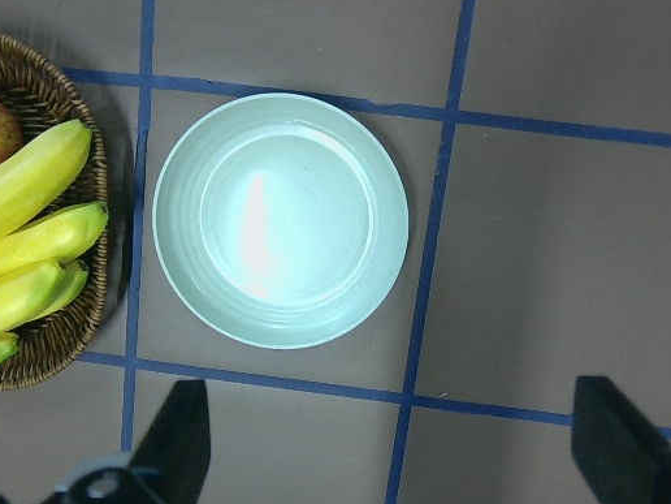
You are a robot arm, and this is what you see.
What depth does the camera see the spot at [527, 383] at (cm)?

It's about 50.4 cm away.

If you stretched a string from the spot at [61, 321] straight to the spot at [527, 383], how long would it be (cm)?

I get 38.6 cm.

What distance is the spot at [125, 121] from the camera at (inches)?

About 18.9 in from the camera.

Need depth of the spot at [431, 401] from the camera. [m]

Roughly 0.514 m from the viewpoint.

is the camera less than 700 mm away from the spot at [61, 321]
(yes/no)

yes

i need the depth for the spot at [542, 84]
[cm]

Approximately 45.1 cm.

